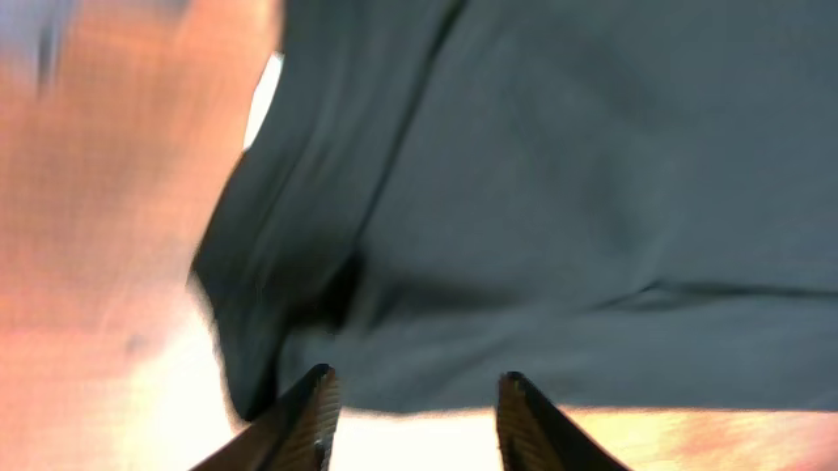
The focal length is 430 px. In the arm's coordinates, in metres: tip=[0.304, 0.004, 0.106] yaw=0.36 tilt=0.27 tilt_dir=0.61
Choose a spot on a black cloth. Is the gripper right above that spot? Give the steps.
Black cloth: pixel (530, 195)
Going straight down, the gripper lands at: (355, 218)
Offset right in the image ≈ 0.089 m
Offset up in the image ≈ 0.005 m
Image right, in the arm's axes = (cos(yaw), sin(yaw)) = (cos(0.36), sin(0.36)) = (0.936, 0.352)
Image up, in the arm's axes = (-sin(yaw), cos(yaw)) = (-0.352, 0.936)
Move = offset right · image right + offset up · image up = 0.089 · (0.936, 0.352) + 0.005 · (-0.352, 0.936) = (0.082, 0.036) m
Target = tip + move = (0.304, 0.004) + (0.082, 0.036) = (0.386, 0.040) m
Distance to move = √(0.082² + 0.036²) = 0.090 m
Lined up (within 0.02 m)? 0.090 ≥ 0.02, so no
